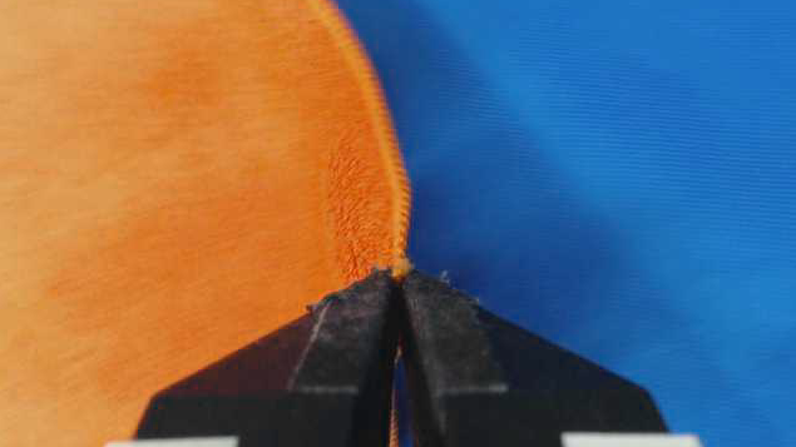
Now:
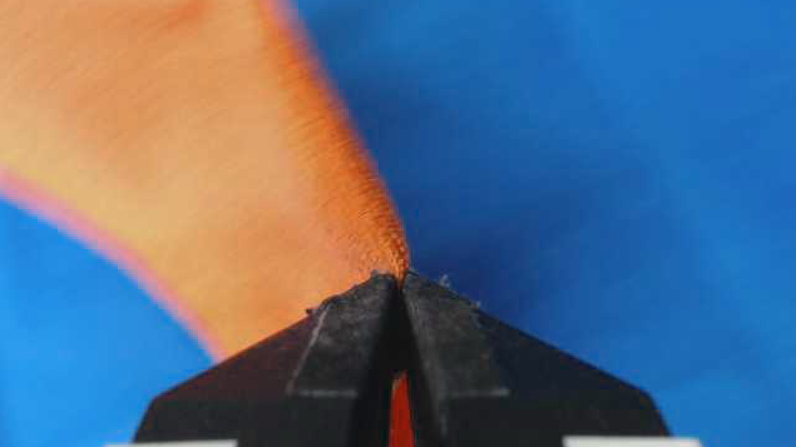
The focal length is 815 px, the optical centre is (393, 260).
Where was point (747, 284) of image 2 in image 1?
[609, 191]
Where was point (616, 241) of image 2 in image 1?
[444, 158]
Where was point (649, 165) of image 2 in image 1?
[477, 58]
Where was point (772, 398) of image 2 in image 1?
[653, 330]
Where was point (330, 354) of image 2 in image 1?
on the gripper
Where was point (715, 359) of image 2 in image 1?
[579, 291]
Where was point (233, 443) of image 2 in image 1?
on the gripper
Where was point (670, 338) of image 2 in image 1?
[521, 272]
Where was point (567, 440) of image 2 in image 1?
on the gripper
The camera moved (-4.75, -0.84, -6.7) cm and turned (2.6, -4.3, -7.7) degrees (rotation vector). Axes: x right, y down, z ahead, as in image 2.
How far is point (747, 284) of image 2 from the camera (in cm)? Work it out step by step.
Same point in image 1: (609, 191)
Lens distortion: small
Without the rotation = (609, 191) rotated by (-2.6, 4.3, 7.7) degrees = (680, 261)
Shift in x = 680 - 747 = -67 px
Pixels from centre = 680 - 393 = 287 px
Depth = (focal length * move right - pixels from centre * move ahead) / shift = (815 * (-4.75) - 287 * (-6.7)) / (-67) = (-3871.25 - (-1922.9)) / (-67) = -1948.35 / (-67) = 29.1 cm
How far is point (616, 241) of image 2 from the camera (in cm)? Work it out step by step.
Same point in image 1: (444, 158)
Lens distortion: small
Without the rotation = (444, 158) rotated by (-2.6, 4.3, 7.7) degrees = (516, 206)
Shift in x = 516 - 616 = -100 px
Pixels from centre = 516 - 393 = 123 px
Depth = (focal length * move right - pixels from centre * move ahead) / shift = (815 * (-4.75) - 123 * (-6.7)) / (-100) = (-3871.25 - (-824.1)) / (-100) = -3047.15 / (-100) = 30.5 cm
